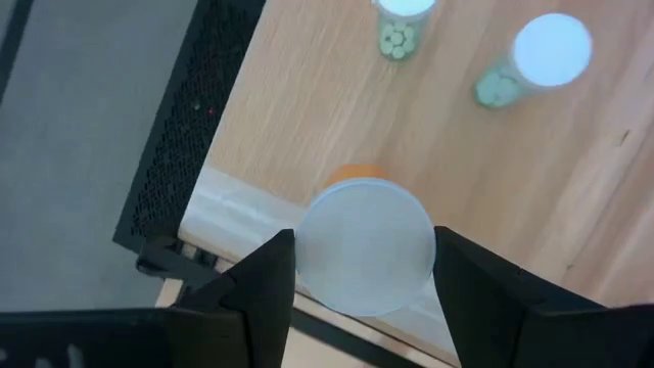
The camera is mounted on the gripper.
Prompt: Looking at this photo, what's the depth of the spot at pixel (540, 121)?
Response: approximately 17.7 cm

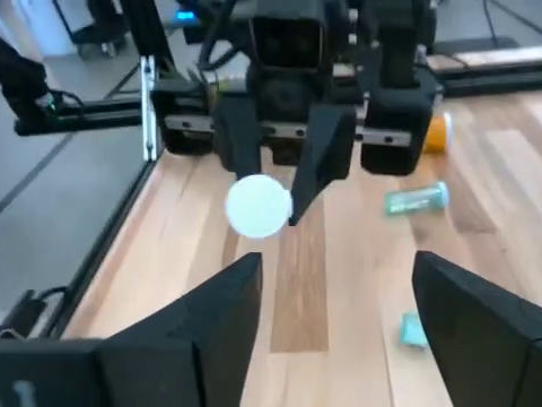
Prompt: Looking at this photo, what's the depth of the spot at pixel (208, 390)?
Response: approximately 6.6 cm

